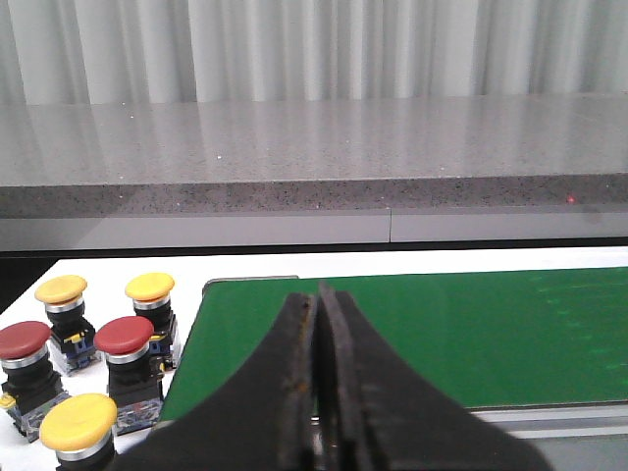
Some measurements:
Operator: Point (52, 37) — depth? In cm, please. Just the number.
Robot: 100.5
Operator: Compare the depth of point (348, 260) and point (417, 46). Which is farther?
Robot: point (417, 46)
Operator: What's the depth to point (509, 252)? In cm, please. Just the number.
Robot: 59.0
Operator: How far is point (52, 37) from point (348, 260)? In cm, please. Just the number.
Robot: 83.7
Operator: Compare the depth of point (200, 287) and point (313, 86). Which is farther?
Robot: point (313, 86)
